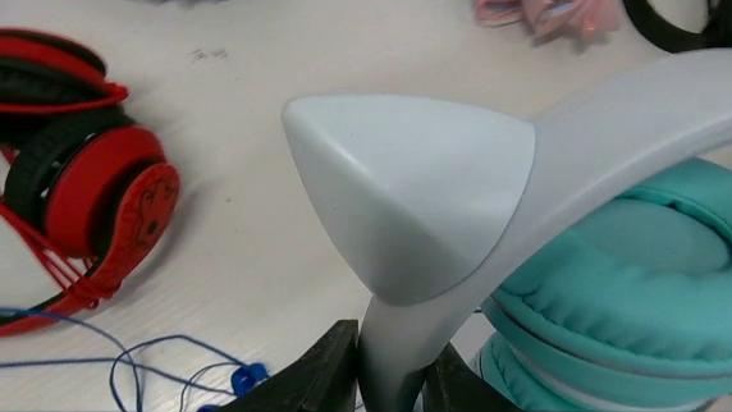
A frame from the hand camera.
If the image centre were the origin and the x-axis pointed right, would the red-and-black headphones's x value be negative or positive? negative
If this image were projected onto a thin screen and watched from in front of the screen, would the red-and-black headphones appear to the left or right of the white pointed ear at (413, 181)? left
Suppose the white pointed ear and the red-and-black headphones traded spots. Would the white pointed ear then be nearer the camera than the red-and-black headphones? no
